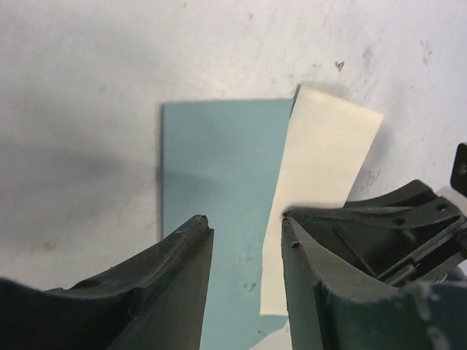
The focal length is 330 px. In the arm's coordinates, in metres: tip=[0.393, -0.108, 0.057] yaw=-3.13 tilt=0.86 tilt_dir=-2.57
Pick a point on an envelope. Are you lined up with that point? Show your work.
Envelope: at (220, 167)
Going straight down, the gripper lands at: (182, 186)
Offset right in the image ≈ 0.026 m
Offset up in the image ≈ 0.004 m
Image right, in the arm's axes = (cos(yaw), sin(yaw)) = (cos(-3.13), sin(-3.13)) = (-1.000, -0.012)
Image up, in the arm's axes = (-sin(yaw), cos(yaw)) = (0.012, -1.000)
Move = offset right × image right + offset up × image up = 0.026 × (-1.000, -0.012) + 0.004 × (0.012, -1.000) = (-0.026, -0.004) m
Goal = tip + move = (0.393, -0.108) + (-0.026, -0.004) = (0.367, -0.112) m
Distance to move = √((-0.026)² + (-0.004)²) = 0.026 m
Lined up (within 0.02 m)? 0.026 ≥ 0.02, so no
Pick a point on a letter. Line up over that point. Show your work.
Letter: at (322, 164)
Going straight down, the gripper lands at: (182, 186)
Offset right in the image ≈ 0.105 m
Offset up in the image ≈ -0.012 m, ignoring height (the point only appears above the landing spot because of the viewpoint)
Image right, in the arm's axes = (cos(yaw), sin(yaw)) = (cos(-3.13), sin(-3.13)) = (-1.000, -0.012)
Image up, in the arm's axes = (-sin(yaw), cos(yaw)) = (0.012, -1.000)
Move = offset right × image right + offset up × image up = 0.105 × (-1.000, -0.012) + (-0.012) × (0.012, -1.000) = (-0.105, 0.011) m
Goal = tip + move = (0.393, -0.108) + (-0.105, 0.011) = (0.288, -0.097) m
Distance to move = √((-0.105)² + 0.011²) = 0.106 m
Lined up already (within 0.02 m)? 0.106 ≥ 0.02, so no
